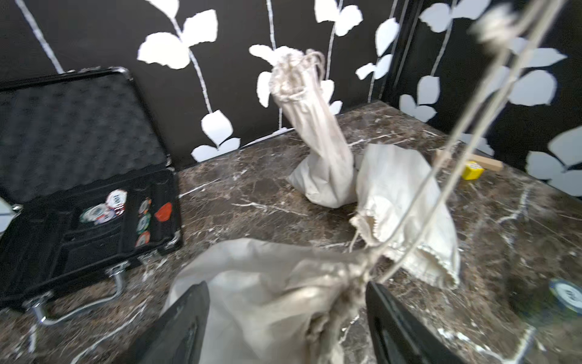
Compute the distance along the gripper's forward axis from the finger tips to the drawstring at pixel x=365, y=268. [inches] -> Still 0.7 inches.
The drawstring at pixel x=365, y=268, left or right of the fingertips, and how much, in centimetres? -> 4.4 centimetres right.
